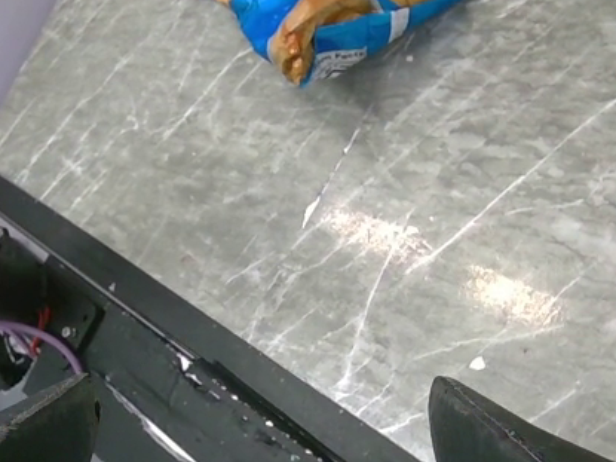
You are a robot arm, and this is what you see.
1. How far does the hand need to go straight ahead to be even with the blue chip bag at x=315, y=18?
0.340m
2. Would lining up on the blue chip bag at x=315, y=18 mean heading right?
yes
